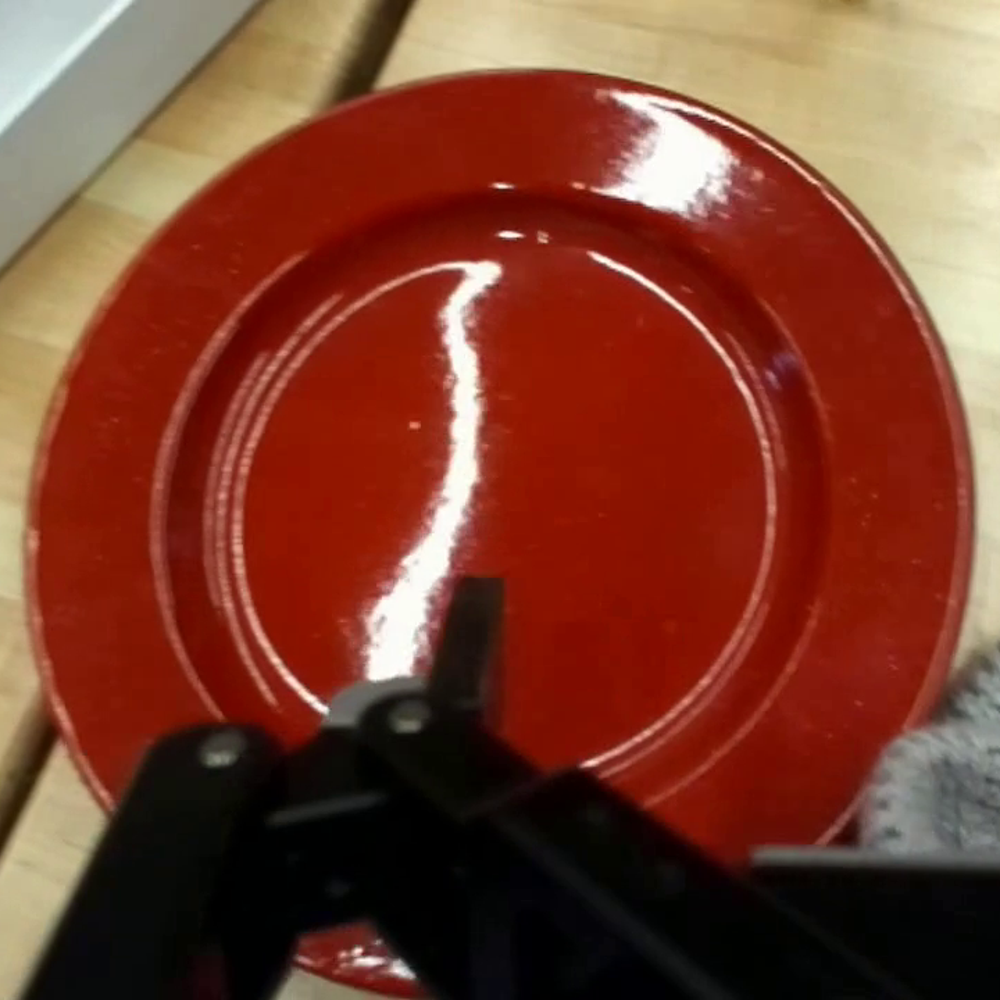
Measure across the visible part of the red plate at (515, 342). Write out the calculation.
Real size ≈ 25.8 cm
Edges: (52, 414), (969, 494)
Size in pixels = √((969 − 52)² + (494 − 414)²) = 920 px
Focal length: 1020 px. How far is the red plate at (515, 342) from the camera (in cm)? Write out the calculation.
Distance = focal length × real size / size in pixels = 1020 × 25.8 / 920 = 28.6 cm
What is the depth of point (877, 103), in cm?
32.1
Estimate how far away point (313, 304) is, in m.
0.317
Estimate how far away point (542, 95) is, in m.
0.314
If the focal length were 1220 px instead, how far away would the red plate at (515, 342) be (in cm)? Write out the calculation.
Distance = focal length × real size / size in pixels = 1220 × 25.8 / 920 = 34.2 cm
